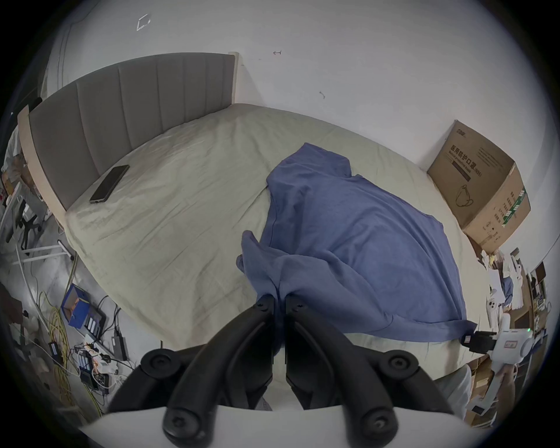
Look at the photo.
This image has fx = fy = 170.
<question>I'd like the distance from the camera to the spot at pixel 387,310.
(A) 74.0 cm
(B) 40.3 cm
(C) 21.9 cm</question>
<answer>(C)</answer>
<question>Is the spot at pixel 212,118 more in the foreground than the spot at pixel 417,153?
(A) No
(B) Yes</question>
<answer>(B)</answer>
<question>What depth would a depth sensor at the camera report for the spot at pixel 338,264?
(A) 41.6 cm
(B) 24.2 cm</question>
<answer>(B)</answer>
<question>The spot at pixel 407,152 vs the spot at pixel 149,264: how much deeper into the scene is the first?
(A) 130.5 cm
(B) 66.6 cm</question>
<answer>(B)</answer>
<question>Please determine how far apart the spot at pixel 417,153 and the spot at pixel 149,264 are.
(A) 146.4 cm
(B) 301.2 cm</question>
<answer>(A)</answer>
